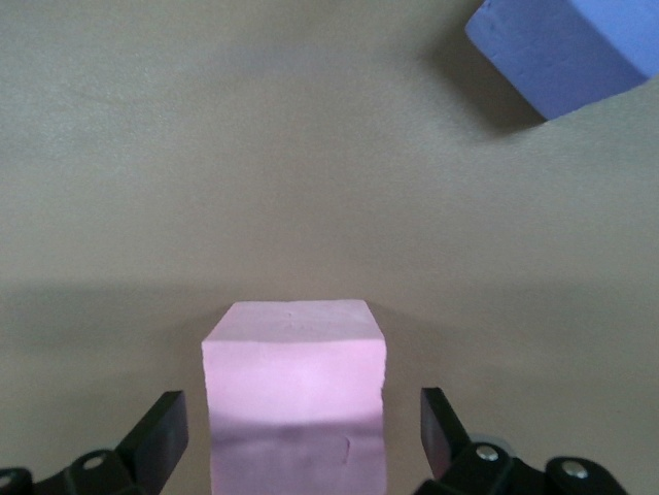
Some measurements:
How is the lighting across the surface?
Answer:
Uneven, with soft shadows
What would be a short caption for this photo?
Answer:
Pink block between black gripper fingers
Depth of the spot at x=143, y=342 from the viewer? No need to be exact. Tell me briefly.
Answer:
Somewhere near 198 mm.
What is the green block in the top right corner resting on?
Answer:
The block in the top right corner is blue, not green, and it rests on a plain beige-grey surface.
